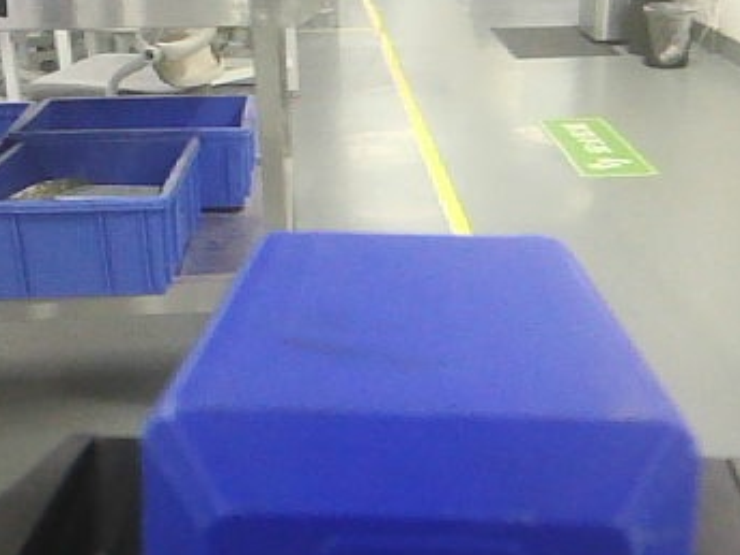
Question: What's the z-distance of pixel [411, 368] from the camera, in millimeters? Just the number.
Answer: 86

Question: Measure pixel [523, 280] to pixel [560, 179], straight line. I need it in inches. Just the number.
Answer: 148.2

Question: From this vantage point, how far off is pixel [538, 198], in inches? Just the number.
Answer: 143.5

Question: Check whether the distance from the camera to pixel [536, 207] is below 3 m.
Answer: no

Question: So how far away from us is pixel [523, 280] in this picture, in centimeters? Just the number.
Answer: 10.4

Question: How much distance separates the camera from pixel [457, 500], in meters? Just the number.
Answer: 0.075

